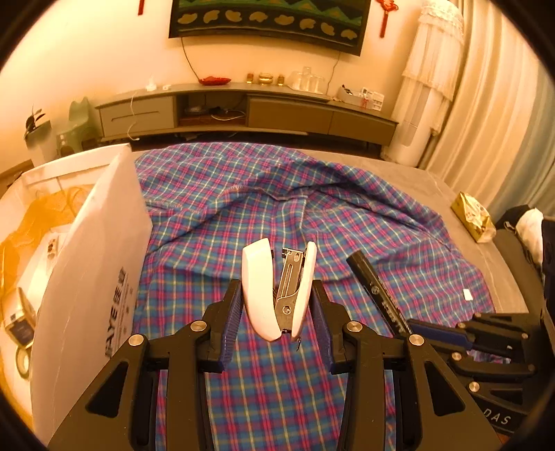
how about the marker at (x=376, y=290), is it farther than 6.7cm from the camera
Answer yes or no.
Yes
Which is the more distant of the plaid cloth at (x=278, y=215) and the white stapler at (x=264, y=291)?
The plaid cloth
Report the depth value at pixel (x=260, y=248). I need it in cm.
11.7cm
